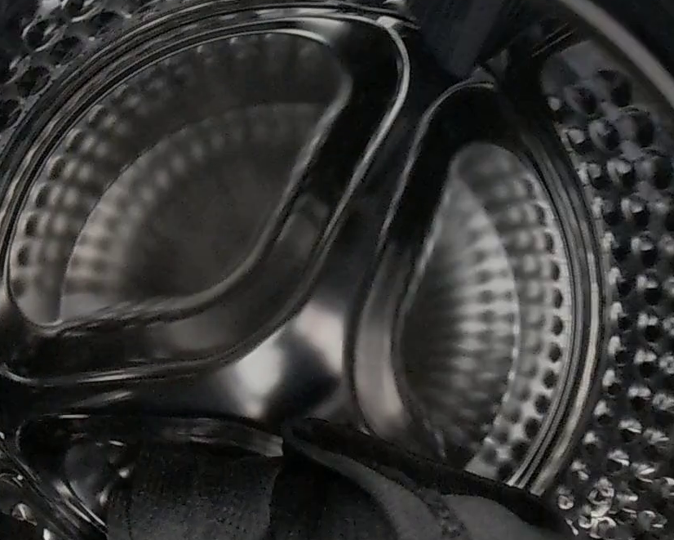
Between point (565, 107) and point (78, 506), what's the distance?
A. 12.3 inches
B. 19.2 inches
B.
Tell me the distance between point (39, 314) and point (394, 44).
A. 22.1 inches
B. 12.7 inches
B.
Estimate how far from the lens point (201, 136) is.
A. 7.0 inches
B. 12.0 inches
B.
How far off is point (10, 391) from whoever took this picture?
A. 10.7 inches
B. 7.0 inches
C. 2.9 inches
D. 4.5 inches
A.
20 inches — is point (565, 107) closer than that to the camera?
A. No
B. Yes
B.
